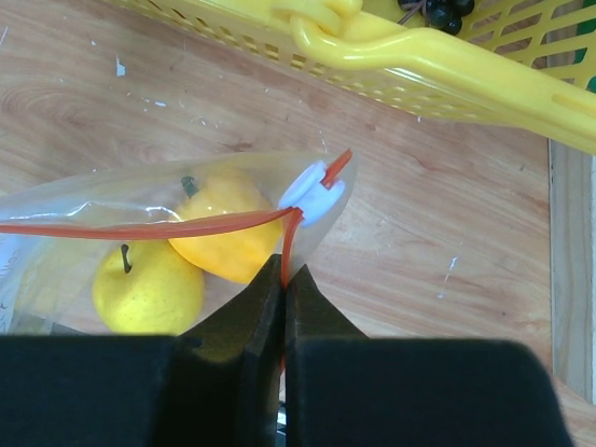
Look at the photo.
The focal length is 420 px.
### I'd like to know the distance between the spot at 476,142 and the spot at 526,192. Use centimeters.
Roughly 6.6 cm.

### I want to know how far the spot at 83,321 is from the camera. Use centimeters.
Looks like 37.1 cm.

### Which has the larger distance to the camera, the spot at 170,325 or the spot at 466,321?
The spot at 466,321 is the more distant one.

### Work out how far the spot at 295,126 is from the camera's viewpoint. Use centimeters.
It's about 35.3 cm away.

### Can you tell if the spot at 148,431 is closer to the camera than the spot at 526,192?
Yep.

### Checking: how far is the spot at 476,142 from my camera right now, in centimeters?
It's roughly 36.3 cm from the lens.

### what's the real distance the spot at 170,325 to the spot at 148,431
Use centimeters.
Just about 28.8 cm.

